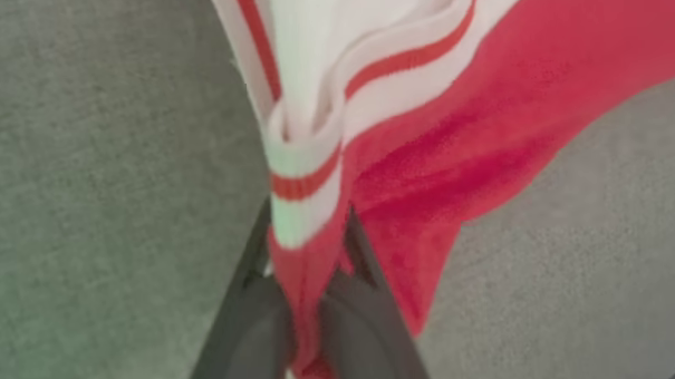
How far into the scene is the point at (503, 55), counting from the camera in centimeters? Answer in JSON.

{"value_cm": 16.2}

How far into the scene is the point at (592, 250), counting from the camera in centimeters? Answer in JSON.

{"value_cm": 20.1}

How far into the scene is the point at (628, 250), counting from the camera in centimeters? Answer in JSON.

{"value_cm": 21.0}

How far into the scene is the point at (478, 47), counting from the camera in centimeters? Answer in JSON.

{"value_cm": 15.3}

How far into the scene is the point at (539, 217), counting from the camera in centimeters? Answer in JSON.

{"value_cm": 18.5}

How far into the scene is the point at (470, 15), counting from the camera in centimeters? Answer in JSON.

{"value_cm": 14.7}

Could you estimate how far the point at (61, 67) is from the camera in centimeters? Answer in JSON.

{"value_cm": 11.2}

